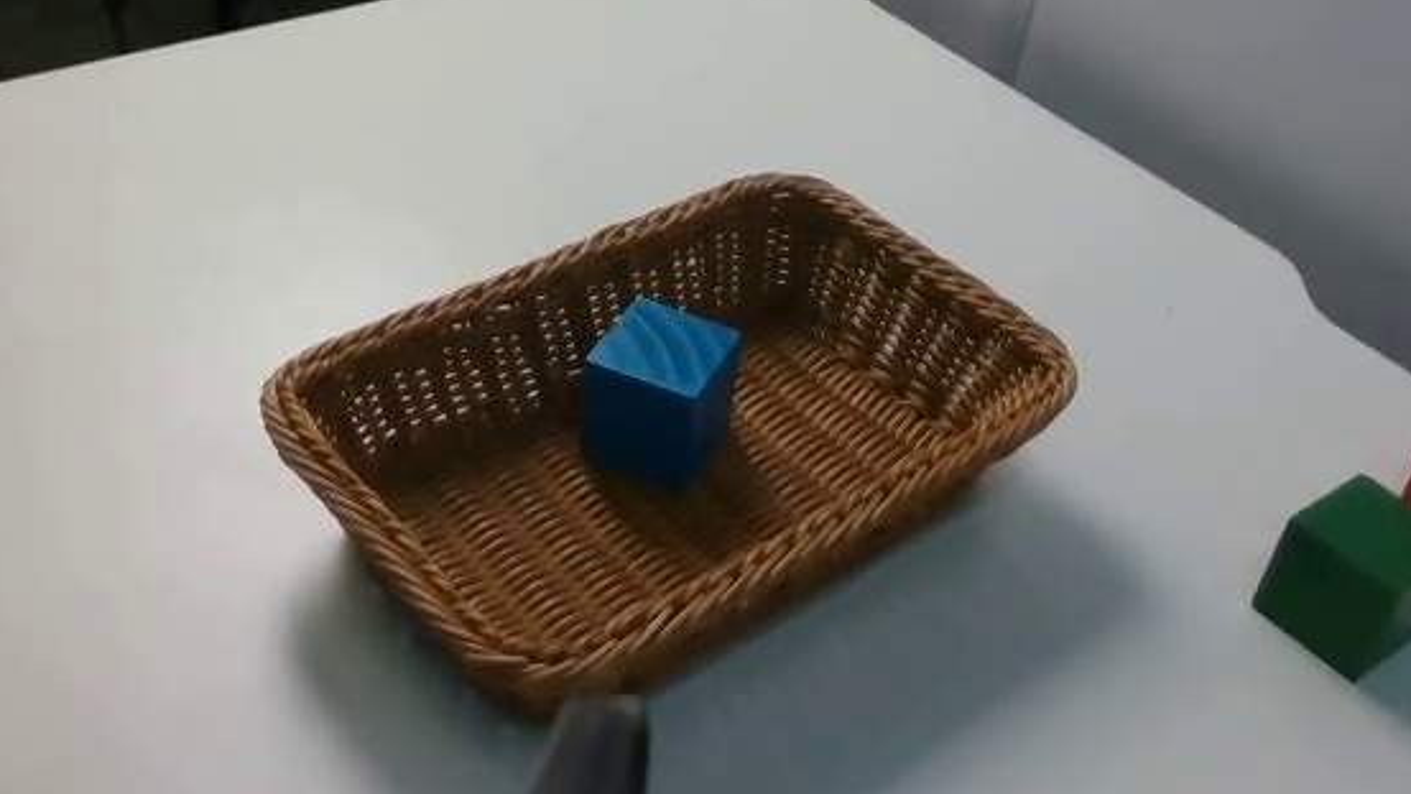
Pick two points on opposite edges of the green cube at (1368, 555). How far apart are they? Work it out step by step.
Physical size ≈ 6.8 cm
Edge pixels: (1308, 647), (1404, 503)
Apparent size = √((1404 - 1308)² + (647 - 503)²) = 173 px
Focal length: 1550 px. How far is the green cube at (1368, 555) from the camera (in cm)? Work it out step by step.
Distance from the camera = focal length × physical size / apparent size = 1550 × 6.8 / 173 = 60.9 cm
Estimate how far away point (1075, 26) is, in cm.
99.4
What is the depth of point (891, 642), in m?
0.610
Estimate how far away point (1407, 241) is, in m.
0.840
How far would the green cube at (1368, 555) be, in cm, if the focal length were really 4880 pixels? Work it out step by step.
Distance from the camera = focal length × physical size / apparent size = 4880 × 6.8 / 173 = 191.8 cm
